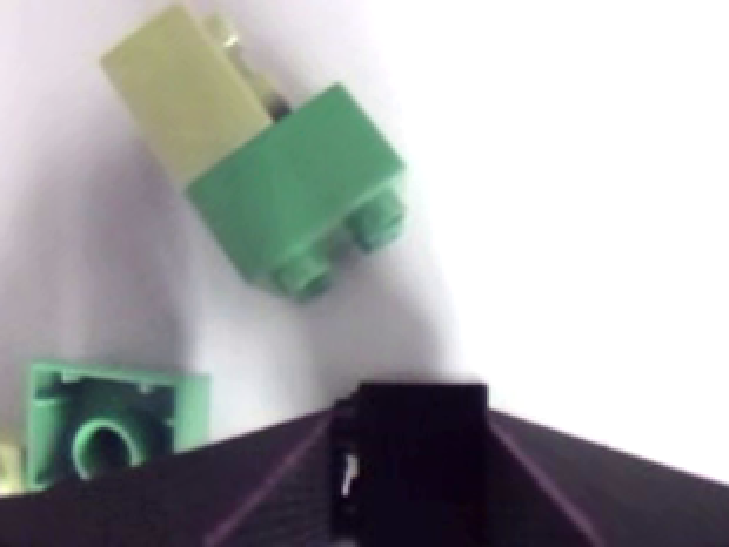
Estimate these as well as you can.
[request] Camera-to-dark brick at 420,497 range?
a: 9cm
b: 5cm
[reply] a: 9cm
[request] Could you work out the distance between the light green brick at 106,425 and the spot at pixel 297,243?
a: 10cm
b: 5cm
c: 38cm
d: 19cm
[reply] b: 5cm
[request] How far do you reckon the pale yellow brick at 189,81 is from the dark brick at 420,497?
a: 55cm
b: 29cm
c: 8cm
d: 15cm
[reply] c: 8cm
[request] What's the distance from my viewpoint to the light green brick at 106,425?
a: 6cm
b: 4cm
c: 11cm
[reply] c: 11cm
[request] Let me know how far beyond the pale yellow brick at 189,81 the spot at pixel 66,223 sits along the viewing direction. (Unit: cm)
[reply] 3cm.
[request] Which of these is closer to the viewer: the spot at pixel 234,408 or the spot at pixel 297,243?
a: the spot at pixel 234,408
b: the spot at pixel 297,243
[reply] b: the spot at pixel 297,243
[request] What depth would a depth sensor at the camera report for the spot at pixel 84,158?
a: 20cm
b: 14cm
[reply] b: 14cm
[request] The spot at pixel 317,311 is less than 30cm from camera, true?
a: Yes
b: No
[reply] a: Yes
